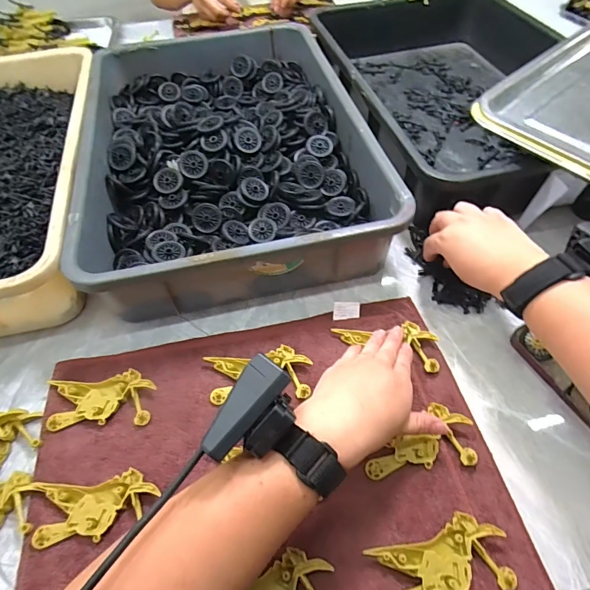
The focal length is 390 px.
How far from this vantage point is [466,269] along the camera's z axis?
0.37m

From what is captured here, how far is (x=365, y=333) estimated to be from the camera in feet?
1.36

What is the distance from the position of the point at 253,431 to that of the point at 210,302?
22.3cm

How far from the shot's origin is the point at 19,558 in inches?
12.51

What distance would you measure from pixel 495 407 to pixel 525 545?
11.5 centimetres

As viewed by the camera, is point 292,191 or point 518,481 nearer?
point 518,481

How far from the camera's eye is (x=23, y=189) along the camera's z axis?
503 mm

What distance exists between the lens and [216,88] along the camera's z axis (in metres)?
0.70

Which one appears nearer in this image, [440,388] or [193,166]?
[440,388]

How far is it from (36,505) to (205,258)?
259mm

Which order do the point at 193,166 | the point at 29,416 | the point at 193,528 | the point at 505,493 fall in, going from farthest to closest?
the point at 193,166, the point at 29,416, the point at 505,493, the point at 193,528

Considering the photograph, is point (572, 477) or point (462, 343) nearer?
point (572, 477)

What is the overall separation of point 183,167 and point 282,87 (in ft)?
0.94

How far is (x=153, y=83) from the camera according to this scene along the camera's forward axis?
685mm

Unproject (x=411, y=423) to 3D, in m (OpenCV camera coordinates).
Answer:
(0.097, 0.107, 0.325)

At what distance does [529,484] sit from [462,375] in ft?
0.35

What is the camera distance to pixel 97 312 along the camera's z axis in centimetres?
46.0

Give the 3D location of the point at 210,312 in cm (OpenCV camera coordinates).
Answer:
(-9.9, 2.1, 45.7)

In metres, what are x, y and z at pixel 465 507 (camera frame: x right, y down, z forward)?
(0.142, 0.177, 0.326)

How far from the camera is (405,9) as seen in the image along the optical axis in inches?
29.38

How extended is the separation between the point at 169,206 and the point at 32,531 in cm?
36.7

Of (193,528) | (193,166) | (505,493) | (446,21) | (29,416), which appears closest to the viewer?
(193,528)

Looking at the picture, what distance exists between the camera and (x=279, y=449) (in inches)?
9.85
